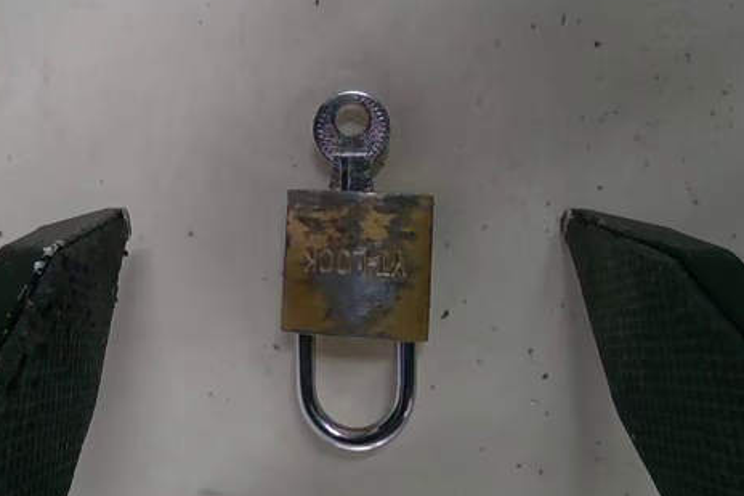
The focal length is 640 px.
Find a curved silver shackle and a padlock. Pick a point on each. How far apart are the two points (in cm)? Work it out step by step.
Curved silver shackle: pixel (353, 122), depth: about 10.7 cm
Padlock: pixel (359, 244), depth: about 9.8 cm
Difference across the image: about 2.0 cm
Depth difference = 10.7 - 9.8 = 0.9 cm
Distance = sqrt(difference across the image^2 + depth difference^2) = sqrt(2.0^2 + 0.9^2) = 2.2 cm
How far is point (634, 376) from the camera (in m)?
0.082
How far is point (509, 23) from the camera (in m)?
0.106
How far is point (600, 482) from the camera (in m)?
0.095
